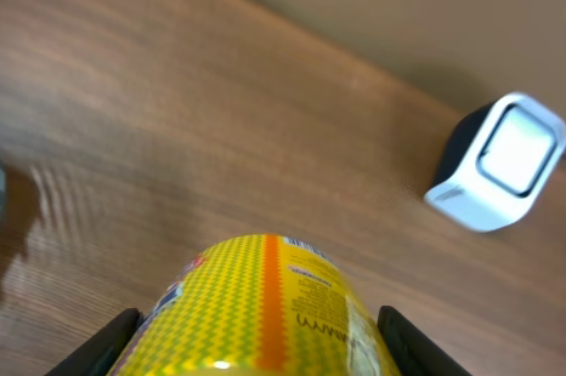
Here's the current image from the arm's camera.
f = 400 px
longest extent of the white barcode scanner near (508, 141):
15 cm.
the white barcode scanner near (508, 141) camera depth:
39 cm.
